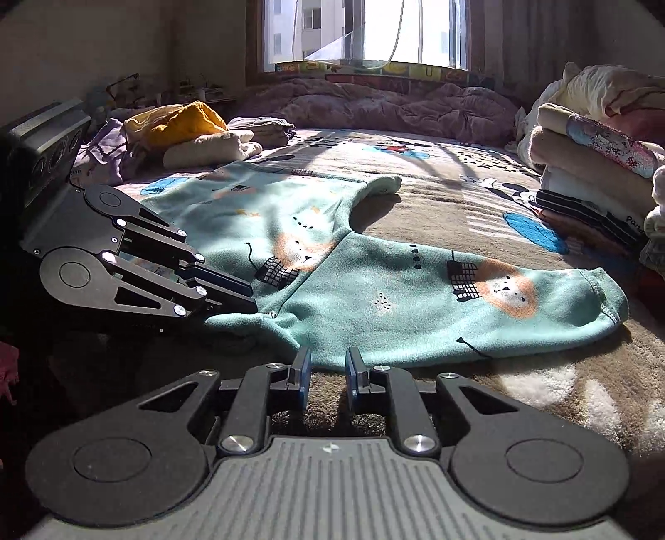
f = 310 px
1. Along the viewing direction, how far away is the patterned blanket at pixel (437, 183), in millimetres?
510 millimetres, roughly.
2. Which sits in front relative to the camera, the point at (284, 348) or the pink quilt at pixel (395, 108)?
The point at (284, 348).
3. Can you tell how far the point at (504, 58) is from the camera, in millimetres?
It's about 1232 millimetres away.
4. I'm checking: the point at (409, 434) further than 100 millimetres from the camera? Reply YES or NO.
NO
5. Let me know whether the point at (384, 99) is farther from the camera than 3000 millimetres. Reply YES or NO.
NO
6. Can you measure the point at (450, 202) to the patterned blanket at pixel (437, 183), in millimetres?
About 114 millimetres apart.
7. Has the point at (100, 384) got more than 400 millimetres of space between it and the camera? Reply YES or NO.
NO
